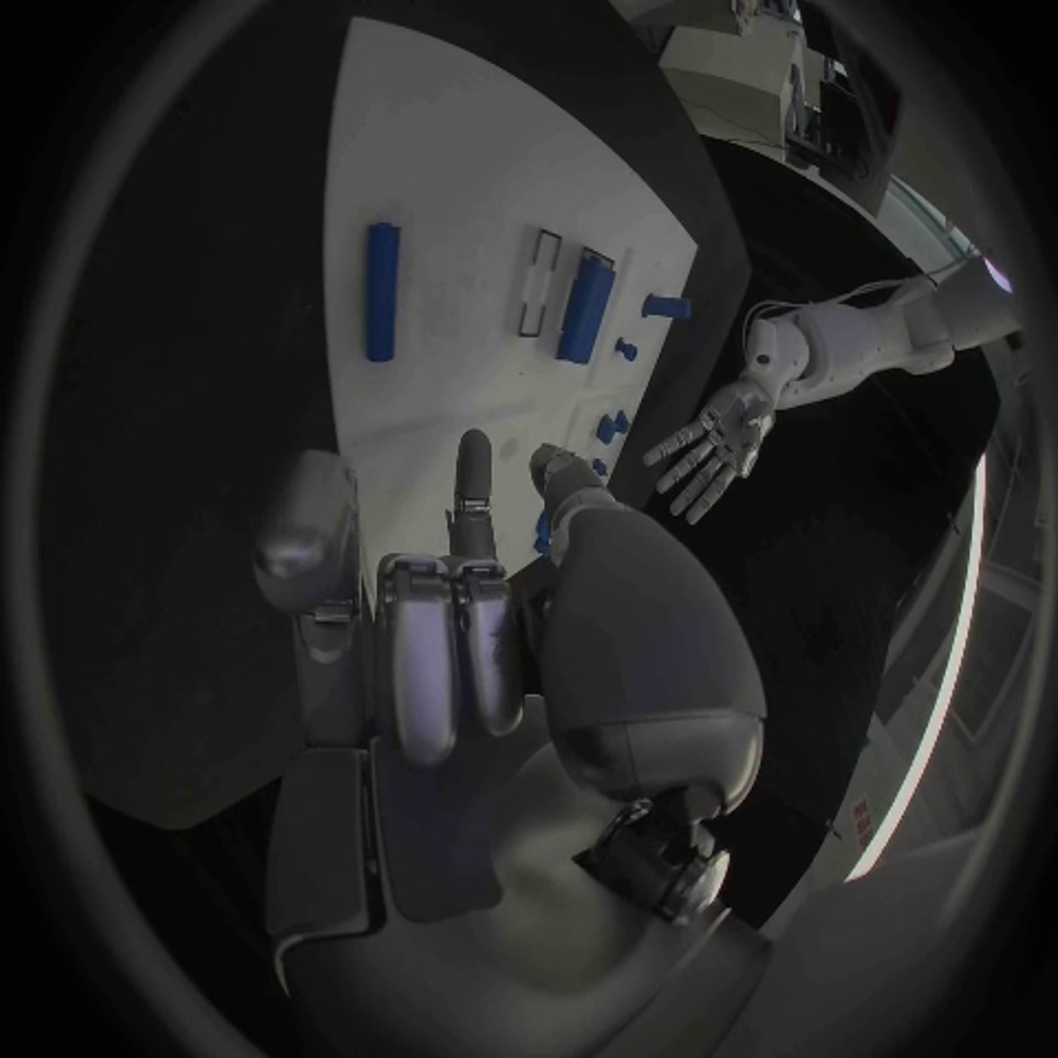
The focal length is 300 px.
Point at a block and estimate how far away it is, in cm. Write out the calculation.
Position in the image: (585, 305)
Edges: (571, 360), (601, 256)
Apparent size = √((601 − 571)² + (360 − 256)²) = 108 px
Actual size ≈ 6.1 cm
Depth = focal length × actual size / apparent size = 300 × 6.1 / 108 = 16.9 cm
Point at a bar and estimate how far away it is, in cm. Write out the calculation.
Position in the image: (380, 289)
Edges: (379, 362), (383, 223)
Apparent size = √((383 − 379)² + (362 − 223)²) = 139 px
Actual size ≈ 5.0 cm
Depth = focal length × actual size / apparent size = 300 × 5.0 / 139 = 10.8 cm
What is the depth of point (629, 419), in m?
0.38
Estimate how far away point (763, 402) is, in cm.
30.4
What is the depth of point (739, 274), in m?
0.41
